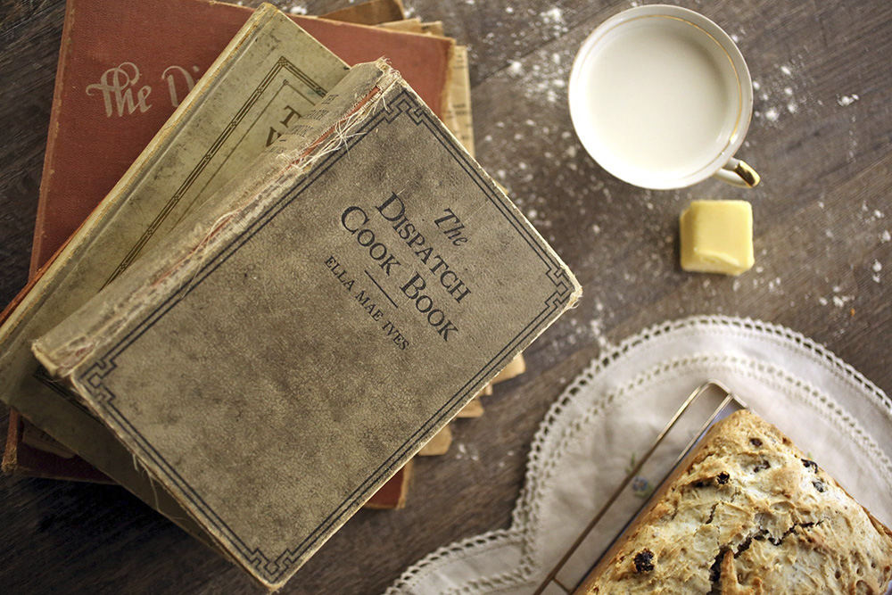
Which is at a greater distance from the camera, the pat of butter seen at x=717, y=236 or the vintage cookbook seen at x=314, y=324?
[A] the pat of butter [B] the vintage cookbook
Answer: [A] the pat of butter
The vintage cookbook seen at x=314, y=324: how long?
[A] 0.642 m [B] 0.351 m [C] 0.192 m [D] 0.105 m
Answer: [C] 0.192 m
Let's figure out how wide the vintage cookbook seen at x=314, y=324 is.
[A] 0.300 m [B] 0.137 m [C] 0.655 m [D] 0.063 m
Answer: [B] 0.137 m
